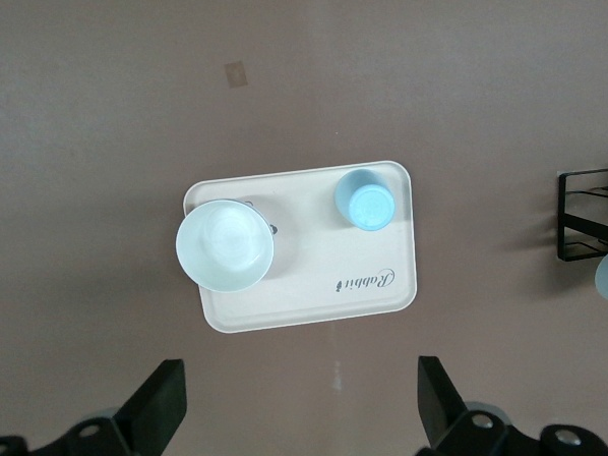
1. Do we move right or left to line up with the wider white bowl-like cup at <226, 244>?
left
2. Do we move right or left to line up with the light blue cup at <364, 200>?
right
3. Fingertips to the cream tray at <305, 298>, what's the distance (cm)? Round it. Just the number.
41
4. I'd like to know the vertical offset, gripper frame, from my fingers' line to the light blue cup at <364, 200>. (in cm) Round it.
up: 5
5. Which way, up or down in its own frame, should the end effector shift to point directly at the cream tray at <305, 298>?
down
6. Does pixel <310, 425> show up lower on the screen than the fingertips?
yes
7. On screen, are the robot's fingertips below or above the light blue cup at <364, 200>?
below
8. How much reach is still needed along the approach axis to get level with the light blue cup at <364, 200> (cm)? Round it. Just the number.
30
